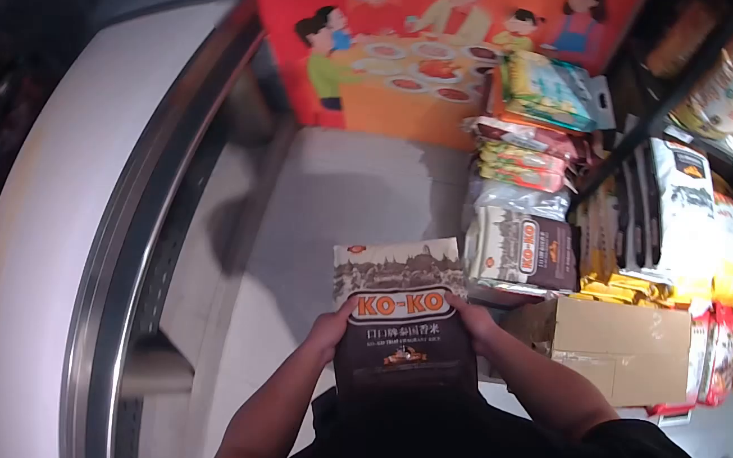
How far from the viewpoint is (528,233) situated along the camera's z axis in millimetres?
1201

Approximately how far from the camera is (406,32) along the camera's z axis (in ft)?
3.887

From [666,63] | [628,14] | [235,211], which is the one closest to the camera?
[666,63]

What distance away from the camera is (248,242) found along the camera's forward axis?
5.707ft

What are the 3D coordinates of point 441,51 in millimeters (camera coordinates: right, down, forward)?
(293, -726, 1252)

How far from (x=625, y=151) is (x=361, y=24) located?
1119 mm

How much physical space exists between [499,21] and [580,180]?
73.3 cm

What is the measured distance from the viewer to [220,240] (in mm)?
1676

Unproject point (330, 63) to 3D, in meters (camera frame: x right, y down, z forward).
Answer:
(-0.178, -0.760, 1.461)

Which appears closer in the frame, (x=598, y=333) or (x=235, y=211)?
(x=598, y=333)

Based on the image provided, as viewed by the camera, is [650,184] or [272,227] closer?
[650,184]

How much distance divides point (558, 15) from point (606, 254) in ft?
2.867

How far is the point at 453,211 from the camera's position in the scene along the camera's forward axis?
194.1cm

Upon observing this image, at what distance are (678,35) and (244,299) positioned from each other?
2.074 m

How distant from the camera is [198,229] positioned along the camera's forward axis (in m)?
1.669

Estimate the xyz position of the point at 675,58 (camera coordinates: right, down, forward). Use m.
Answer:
(0.870, -0.501, 0.589)

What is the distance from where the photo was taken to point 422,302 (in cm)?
64.5

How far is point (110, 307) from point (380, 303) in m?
0.803

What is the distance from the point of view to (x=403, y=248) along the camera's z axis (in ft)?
2.423

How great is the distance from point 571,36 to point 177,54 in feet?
4.485

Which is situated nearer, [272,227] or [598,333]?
[598,333]

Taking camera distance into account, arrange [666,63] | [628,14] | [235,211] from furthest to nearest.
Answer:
[235,211] → [628,14] → [666,63]

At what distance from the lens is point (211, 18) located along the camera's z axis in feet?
2.985
